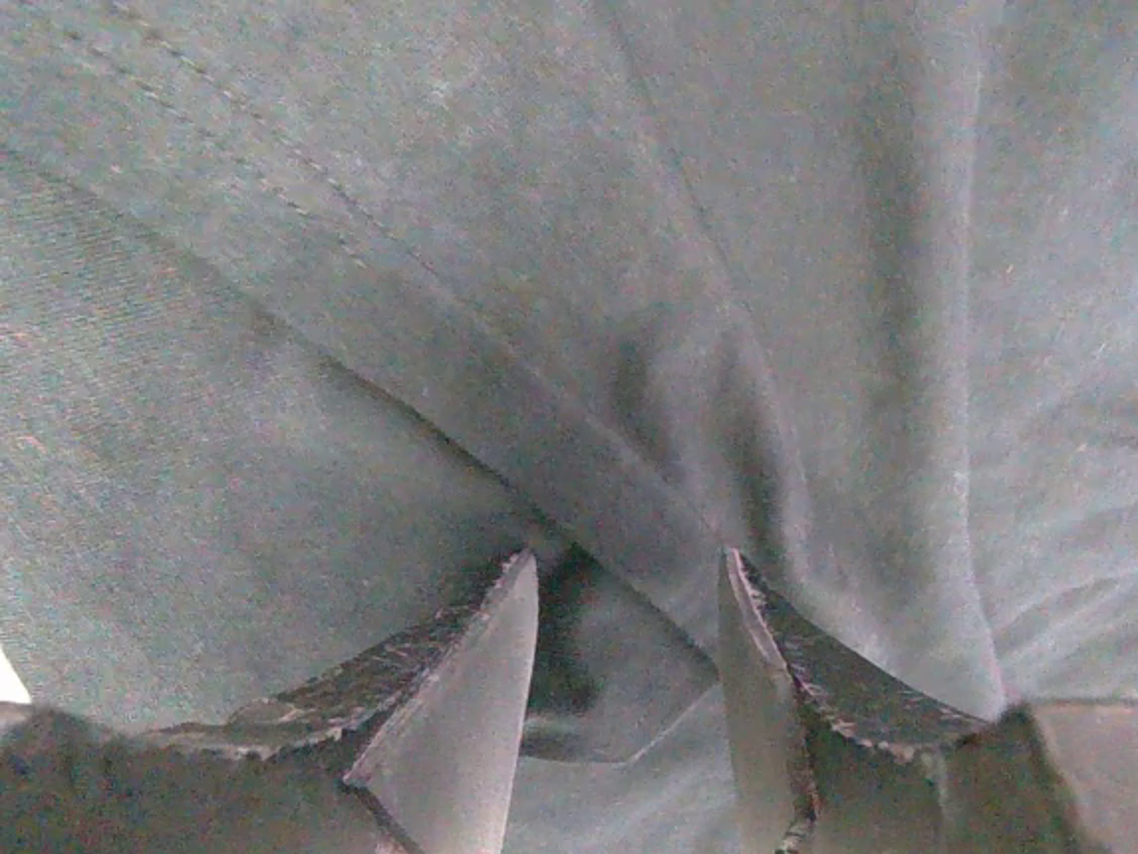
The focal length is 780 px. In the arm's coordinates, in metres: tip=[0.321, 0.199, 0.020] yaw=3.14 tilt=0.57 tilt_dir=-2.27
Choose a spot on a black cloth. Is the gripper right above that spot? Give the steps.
Black cloth: pixel (870, 296)
Going straight down, the gripper lands at: (623, 569)
Error right in the picture ≈ 0.056 m
Error up in the picture ≈ 0.045 m
Picture right, in the arm's axes = (cos(yaw), sin(yaw)) = (cos(3.14), sin(3.14)) = (-1.000, 0.002)
Picture up, in the arm's axes = (-sin(yaw), cos(yaw)) = (-0.002, -1.000)
Move = error right * picture right + error up * picture up = 0.056 * (-1.000, 0.002) + 0.045 * (-0.002, -1.000) = (-0.056, -0.045) m
Goal = tip + move = (0.321, 0.199) + (-0.056, -0.045) = (0.265, 0.154) m
Length of the move = sqrt((-0.056)^2 + (-0.045)^2) = 0.072 m
Lined up (within 0.02 m)? 0.072 >= 0.02, so no
